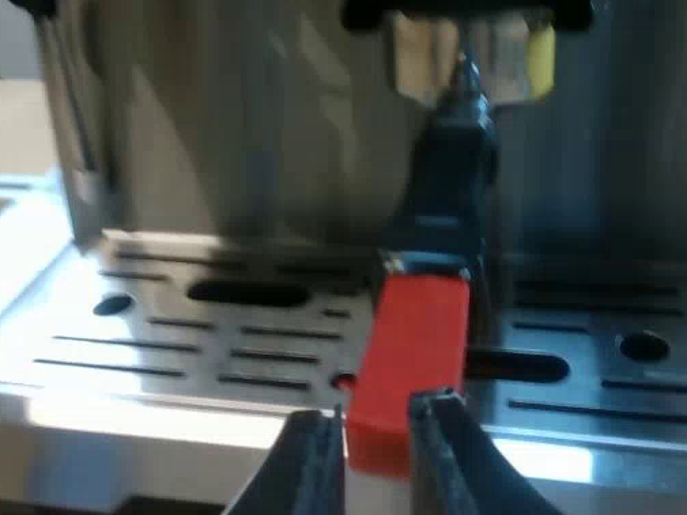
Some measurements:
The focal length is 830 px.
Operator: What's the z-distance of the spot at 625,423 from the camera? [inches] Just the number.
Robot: 11.1
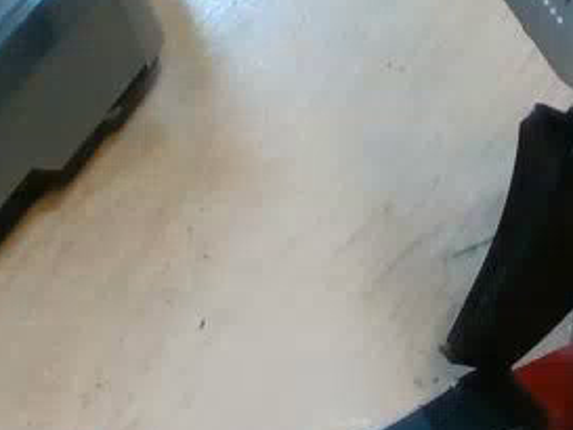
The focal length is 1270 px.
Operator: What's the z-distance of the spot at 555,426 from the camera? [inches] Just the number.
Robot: 13.1
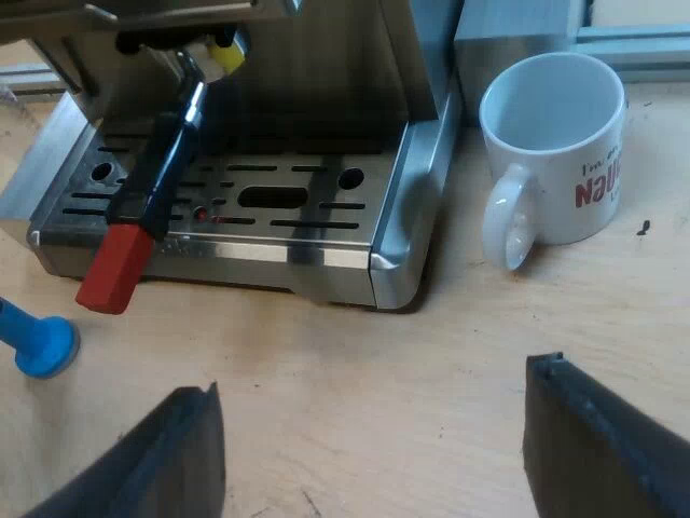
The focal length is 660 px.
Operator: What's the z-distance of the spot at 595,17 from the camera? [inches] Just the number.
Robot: 21.4
